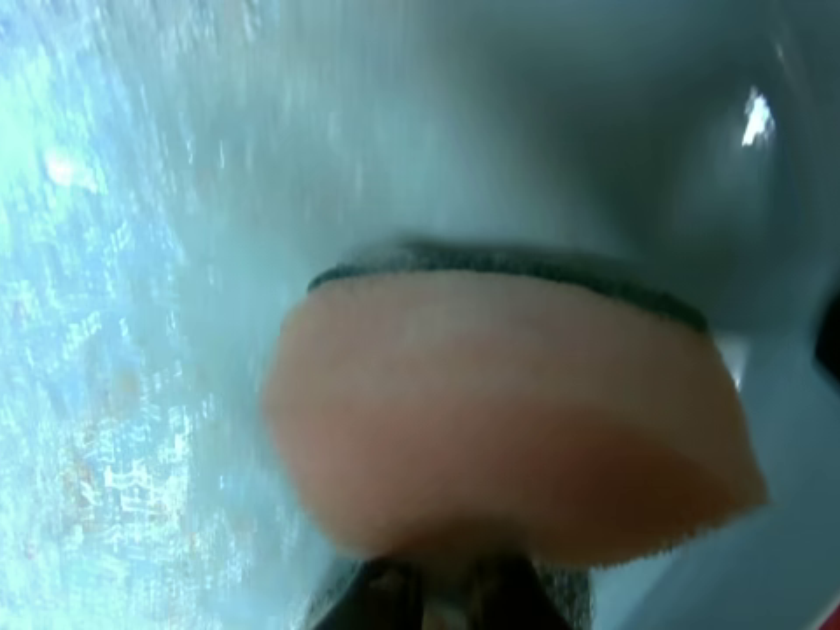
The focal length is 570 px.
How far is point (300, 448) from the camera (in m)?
0.086
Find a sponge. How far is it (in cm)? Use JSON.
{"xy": [504, 413], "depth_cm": 8.3}
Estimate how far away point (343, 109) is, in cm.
7.4
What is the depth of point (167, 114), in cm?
6.9
